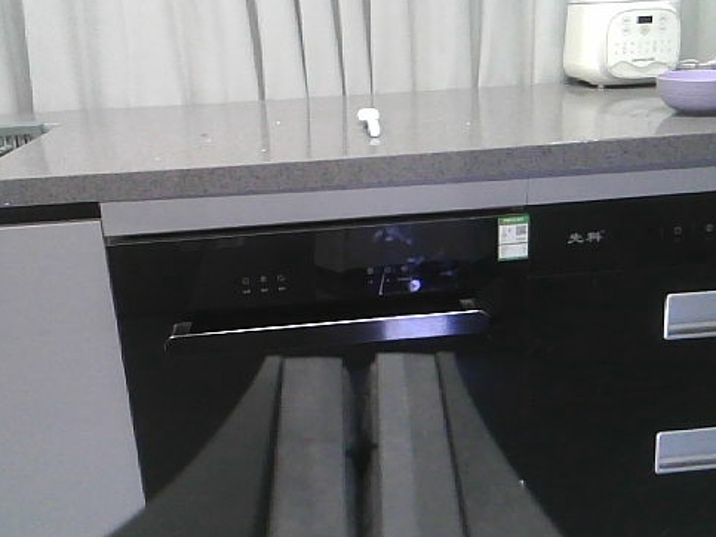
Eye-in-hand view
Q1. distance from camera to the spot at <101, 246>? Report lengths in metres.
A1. Approximately 1.00 m.

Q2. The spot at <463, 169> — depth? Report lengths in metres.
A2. Close to 1.00 m.

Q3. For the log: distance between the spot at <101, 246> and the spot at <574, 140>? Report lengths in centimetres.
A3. About 67 cm apart.

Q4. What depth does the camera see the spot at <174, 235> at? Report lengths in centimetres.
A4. Somewhere near 101 cm.

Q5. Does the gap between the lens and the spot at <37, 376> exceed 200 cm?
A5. no

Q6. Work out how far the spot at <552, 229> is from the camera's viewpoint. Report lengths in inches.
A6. The spot at <552, 229> sits about 41 in away.

